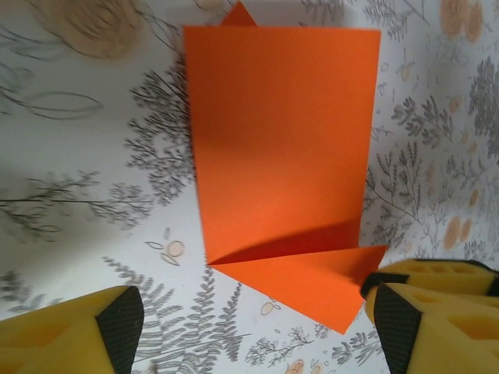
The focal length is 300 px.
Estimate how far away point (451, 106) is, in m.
0.258
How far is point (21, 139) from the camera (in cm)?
9.1
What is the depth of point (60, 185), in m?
0.100
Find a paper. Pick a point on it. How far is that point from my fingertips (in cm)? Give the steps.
Where the fingertips would meet: at (258, 298), depth ≈ 9.4 cm
Paper: at (281, 140), depth ≈ 14.3 cm
Ahead = object depth - fingertip depth = 14.3 - 9.4 = 4.9 cm
Right of the fingertips ≈ 1.2 cm
Down from the fingertips ≈ -5.6 cm
Straight-line distance = √(ahead² + right² + down²) = √(4.9² + 1.2² + (-5.6)²) = 7.5 cm
